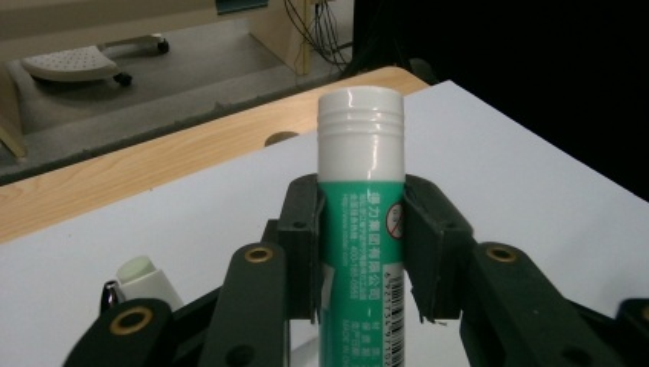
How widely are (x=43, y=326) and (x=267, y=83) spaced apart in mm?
1540

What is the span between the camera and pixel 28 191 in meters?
0.317

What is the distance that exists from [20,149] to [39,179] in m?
1.174

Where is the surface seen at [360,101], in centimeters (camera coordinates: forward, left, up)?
(8.0, -0.8, 2.0)

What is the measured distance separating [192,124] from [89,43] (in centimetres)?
42.9

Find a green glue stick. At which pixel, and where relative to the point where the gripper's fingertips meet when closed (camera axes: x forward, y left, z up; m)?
[360, 253], offset (-0.034, 0.001, -0.009)

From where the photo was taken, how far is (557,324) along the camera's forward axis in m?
0.050

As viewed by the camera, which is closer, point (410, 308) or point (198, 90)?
point (410, 308)

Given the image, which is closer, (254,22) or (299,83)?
(299,83)

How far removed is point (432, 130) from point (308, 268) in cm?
35.0

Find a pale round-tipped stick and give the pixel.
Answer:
[143,271]

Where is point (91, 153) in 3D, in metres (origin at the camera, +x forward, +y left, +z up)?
(1.239, 0.879, 0.113)

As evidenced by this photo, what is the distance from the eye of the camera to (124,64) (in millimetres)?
1683

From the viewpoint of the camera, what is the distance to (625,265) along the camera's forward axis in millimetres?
273

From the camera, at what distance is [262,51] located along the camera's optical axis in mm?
1866

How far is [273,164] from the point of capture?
33.2cm

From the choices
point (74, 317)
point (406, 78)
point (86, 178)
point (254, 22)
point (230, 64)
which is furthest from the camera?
point (254, 22)

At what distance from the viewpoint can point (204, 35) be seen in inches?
76.86

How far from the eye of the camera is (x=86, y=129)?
1.330 metres
